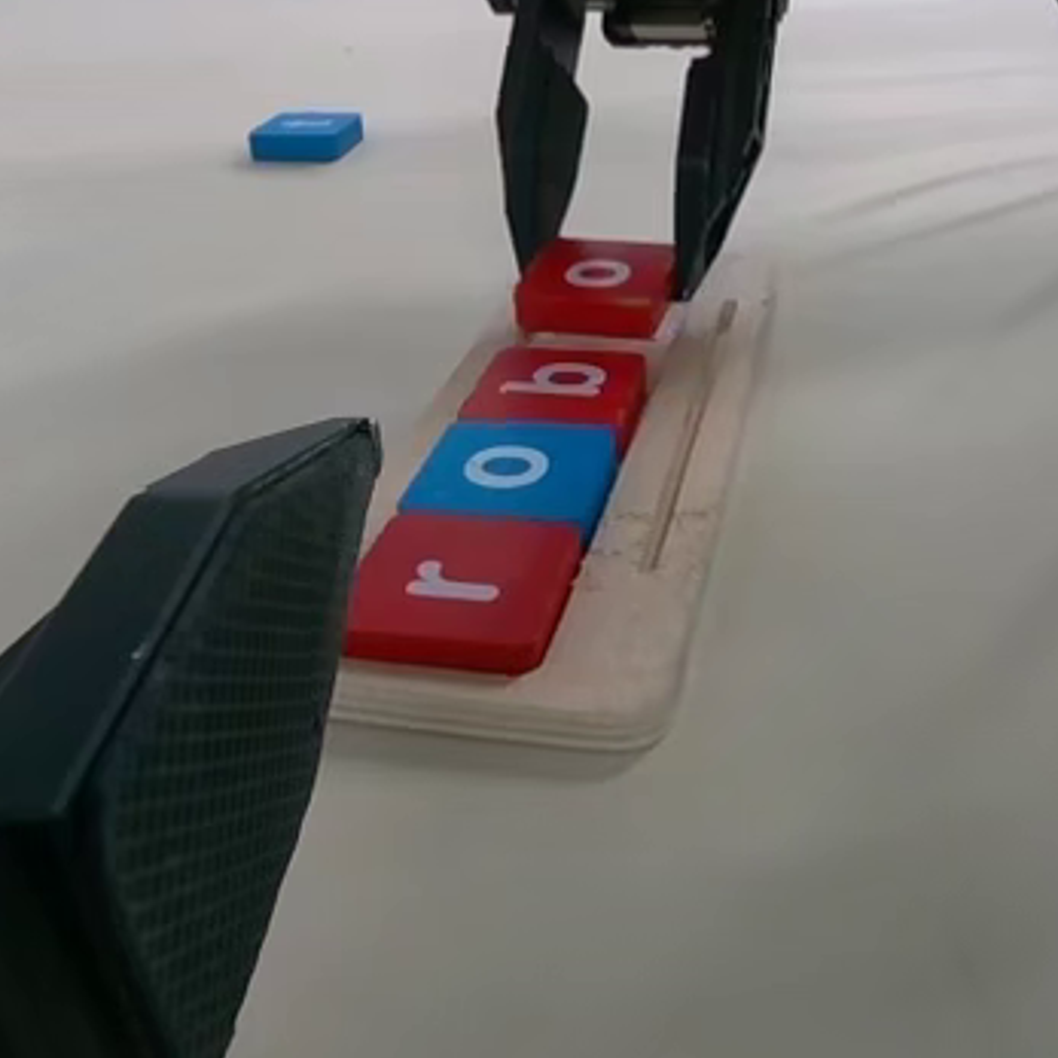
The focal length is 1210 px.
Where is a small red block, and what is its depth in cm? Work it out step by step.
Location: (589, 288)
Opposite edges: (520, 284), (672, 292)
Span in the image = √((672 − 520)² + (292 − 284)²) = 152 px
Actual span ≈ 3.1 cm
Depth = focal length × actual span / span in the image = 1210 × 3.1 / 152 = 24.7 cm
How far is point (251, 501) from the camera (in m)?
0.075
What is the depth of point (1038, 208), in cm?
35.5
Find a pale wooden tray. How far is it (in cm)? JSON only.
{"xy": [602, 693], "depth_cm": 15.9}
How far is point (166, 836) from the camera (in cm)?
6.2
